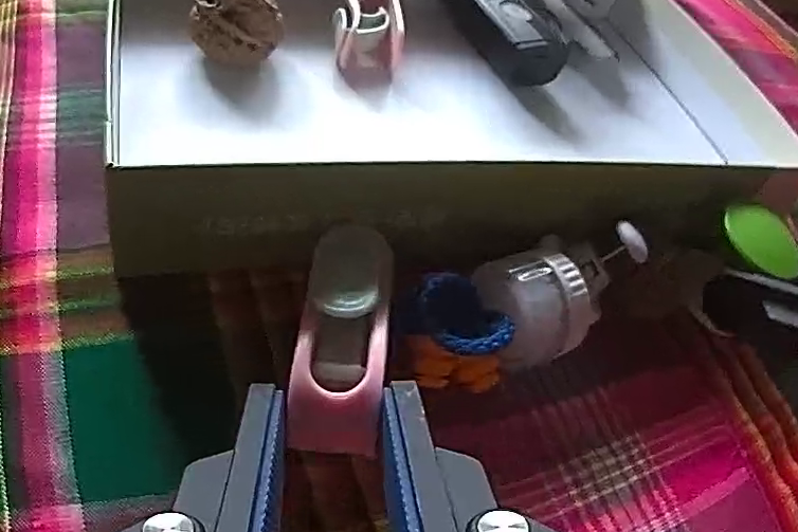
Q: For the pink clip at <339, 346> to reach the box at <227, 169>, which vertical direction in the image does it need to move? Return JSON.
A: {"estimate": "up"}
Q: To be centred horizontally in the shot, must the box at <227, 169> move to the right or to the left? Return JSON.
A: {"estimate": "right"}
Q: Would the gripper, opening to 3.5 centimeters, be wide enough for the pink clip? Return JSON.
A: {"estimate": true}
